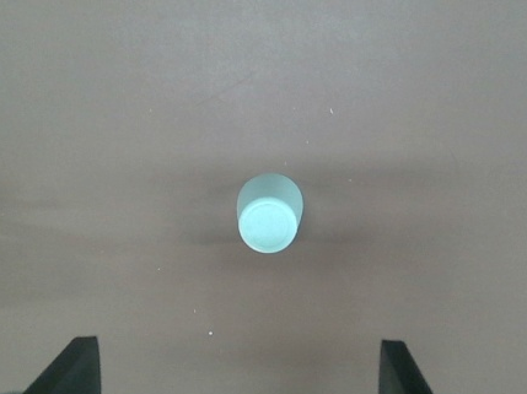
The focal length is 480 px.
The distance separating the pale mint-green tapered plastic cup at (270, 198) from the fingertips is 0.30 m.
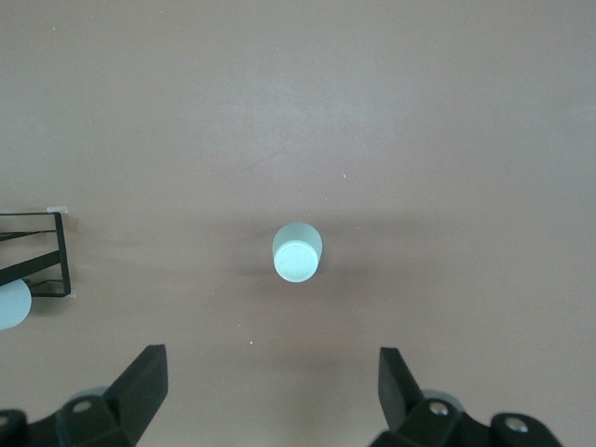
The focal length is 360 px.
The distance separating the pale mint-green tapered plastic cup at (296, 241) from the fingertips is 0.30 m.
